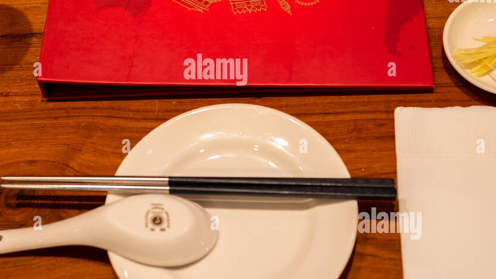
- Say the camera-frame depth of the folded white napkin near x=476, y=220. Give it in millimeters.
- Approximately 489 mm
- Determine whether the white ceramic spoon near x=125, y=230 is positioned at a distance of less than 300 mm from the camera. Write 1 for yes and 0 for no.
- 0
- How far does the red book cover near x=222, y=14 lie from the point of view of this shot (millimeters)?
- Approximately 561 mm
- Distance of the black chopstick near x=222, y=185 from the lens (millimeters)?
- Approximately 482 mm
